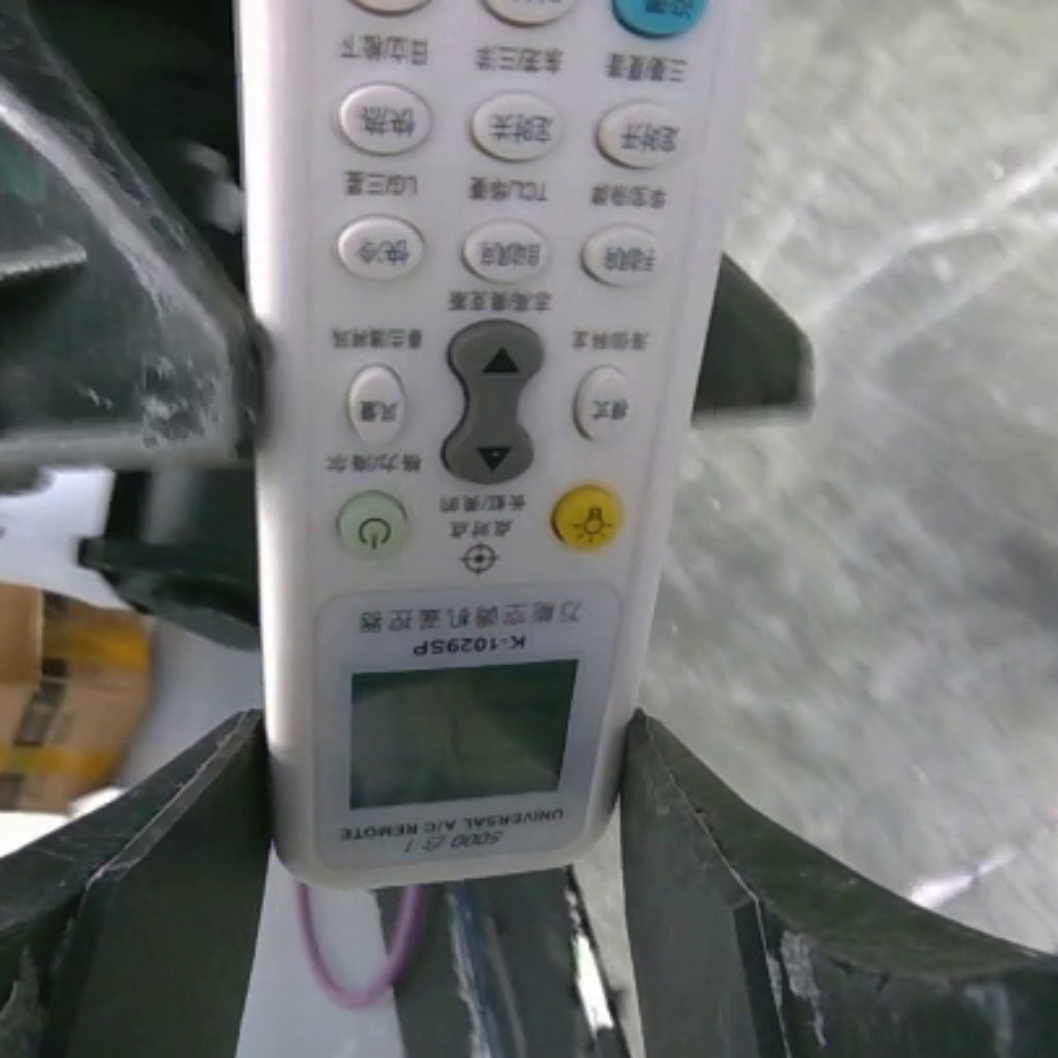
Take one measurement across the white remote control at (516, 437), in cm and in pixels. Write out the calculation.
Physical size ~ 4.7 cm
Edges: (264, 437), (684, 437)
Apparent size = 684 - 264 = 420 px
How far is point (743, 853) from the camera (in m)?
0.091
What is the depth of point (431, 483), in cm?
11.2
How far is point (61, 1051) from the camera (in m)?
0.075
